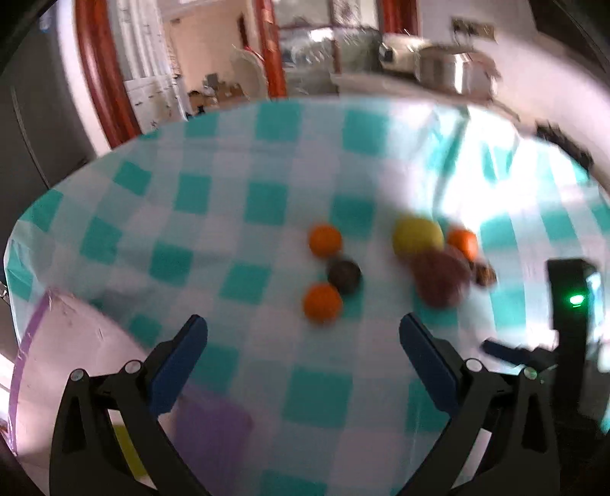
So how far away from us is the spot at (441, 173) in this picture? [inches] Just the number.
9.5
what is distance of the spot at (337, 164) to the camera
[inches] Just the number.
10.0
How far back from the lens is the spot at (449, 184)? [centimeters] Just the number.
24.6
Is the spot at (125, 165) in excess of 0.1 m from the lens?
Yes
